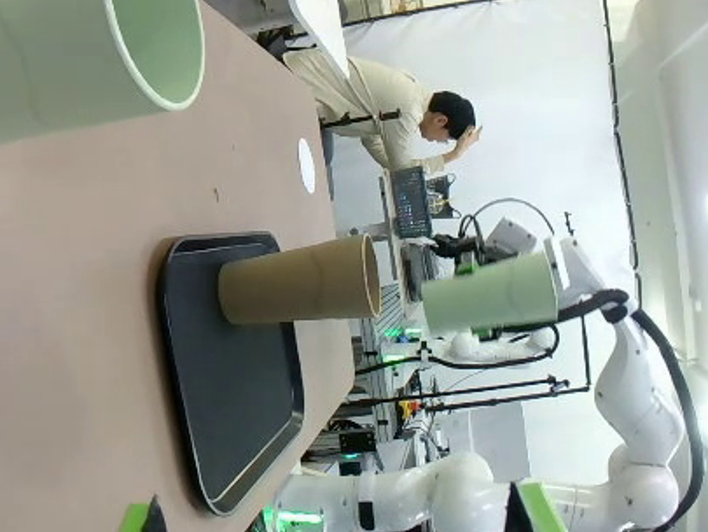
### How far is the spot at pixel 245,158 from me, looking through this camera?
79cm

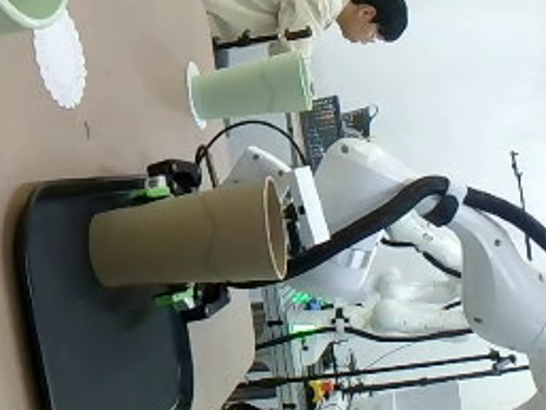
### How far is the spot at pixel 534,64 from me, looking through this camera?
360cm

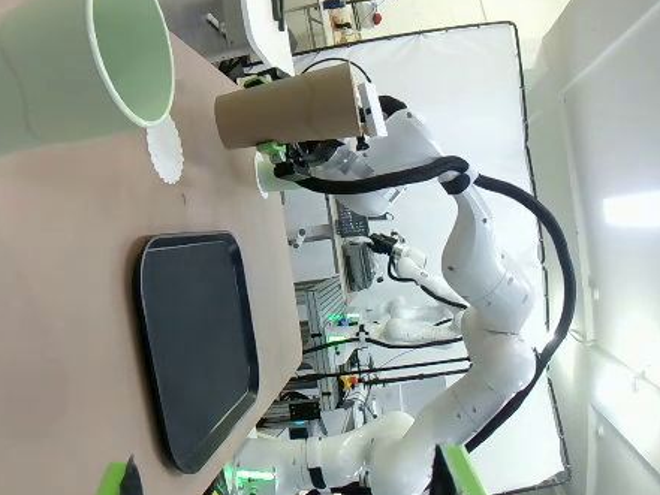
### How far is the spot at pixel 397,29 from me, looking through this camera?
406cm

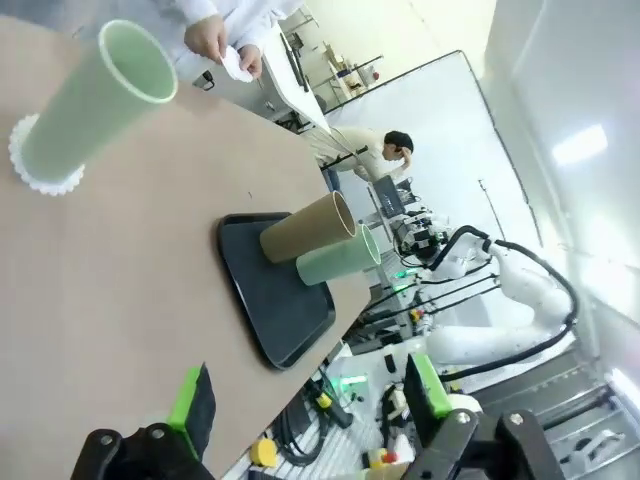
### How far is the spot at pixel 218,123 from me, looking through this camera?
68cm

